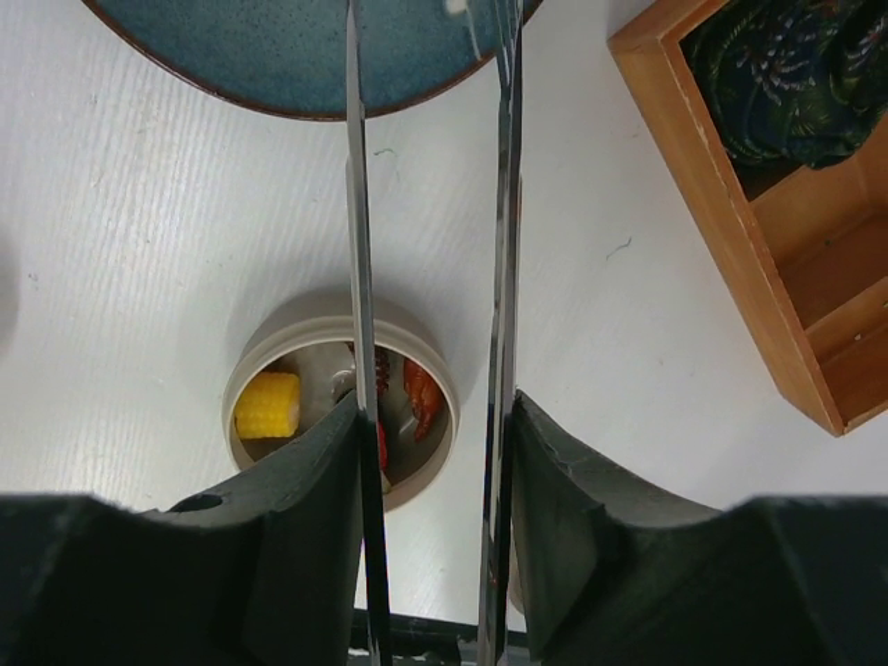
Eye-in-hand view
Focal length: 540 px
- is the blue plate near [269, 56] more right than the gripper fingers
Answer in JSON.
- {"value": false}
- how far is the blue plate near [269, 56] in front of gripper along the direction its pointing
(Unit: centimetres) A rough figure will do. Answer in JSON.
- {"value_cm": 14}
